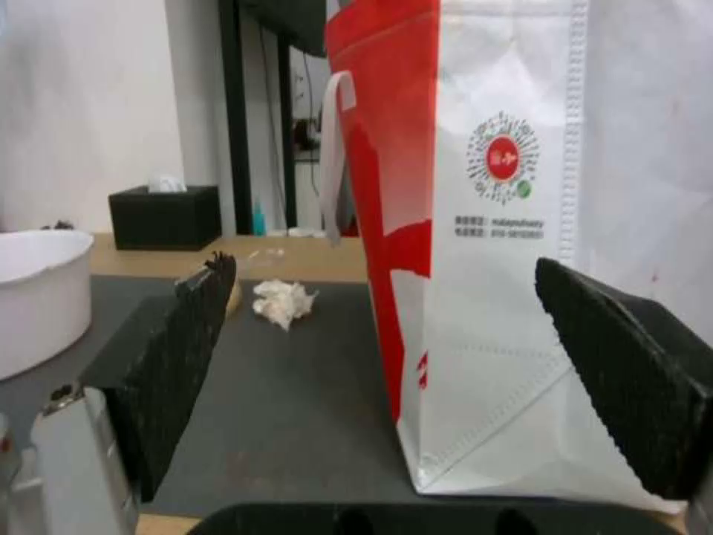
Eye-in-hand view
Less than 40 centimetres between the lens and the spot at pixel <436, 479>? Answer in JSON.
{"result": true}
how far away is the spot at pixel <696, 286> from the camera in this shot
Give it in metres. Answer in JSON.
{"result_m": 0.232}
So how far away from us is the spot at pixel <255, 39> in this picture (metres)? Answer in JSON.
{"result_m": 1.176}
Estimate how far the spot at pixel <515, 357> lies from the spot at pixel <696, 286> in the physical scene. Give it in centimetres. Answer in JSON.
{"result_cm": 11.7}
